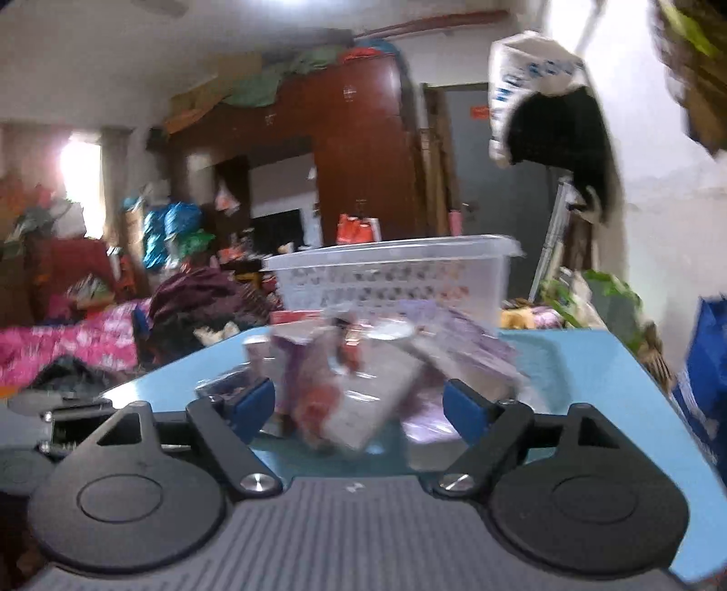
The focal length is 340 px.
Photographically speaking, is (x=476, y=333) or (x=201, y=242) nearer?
(x=476, y=333)

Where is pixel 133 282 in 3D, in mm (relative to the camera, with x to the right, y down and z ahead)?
(-2491, -240, 3121)

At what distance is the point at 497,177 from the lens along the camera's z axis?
2.411m

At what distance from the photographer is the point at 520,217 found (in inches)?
95.76

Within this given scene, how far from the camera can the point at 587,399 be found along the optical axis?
23.0 cm

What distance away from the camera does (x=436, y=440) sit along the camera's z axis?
177 millimetres

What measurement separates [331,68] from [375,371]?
2.926 m

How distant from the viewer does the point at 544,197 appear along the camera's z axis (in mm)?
2331

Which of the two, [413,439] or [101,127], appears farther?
[101,127]

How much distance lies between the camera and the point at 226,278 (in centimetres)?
158.6

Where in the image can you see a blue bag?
(709, 378)

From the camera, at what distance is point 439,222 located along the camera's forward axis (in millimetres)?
2688

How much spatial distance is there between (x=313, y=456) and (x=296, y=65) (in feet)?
10.374

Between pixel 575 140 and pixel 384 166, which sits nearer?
pixel 575 140

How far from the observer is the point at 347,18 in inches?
93.97

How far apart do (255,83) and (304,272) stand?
3.154 metres

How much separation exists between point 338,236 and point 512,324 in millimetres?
1817

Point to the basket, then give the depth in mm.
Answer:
(391,273), 326 mm

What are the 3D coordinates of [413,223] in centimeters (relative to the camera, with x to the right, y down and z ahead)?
(39.2, -59.0, 243.8)
